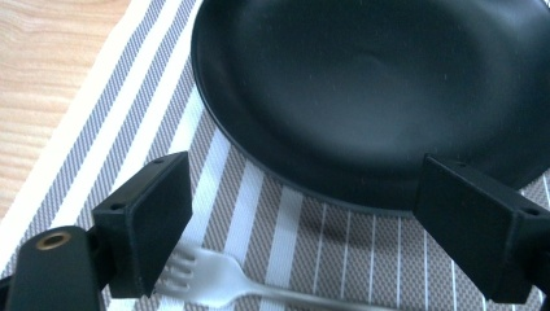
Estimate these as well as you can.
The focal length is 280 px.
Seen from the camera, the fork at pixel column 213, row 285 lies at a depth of 128mm.
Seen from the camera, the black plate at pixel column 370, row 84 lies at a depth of 170mm.
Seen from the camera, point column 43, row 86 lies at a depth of 181mm.
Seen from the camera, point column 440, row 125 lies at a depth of 157mm.
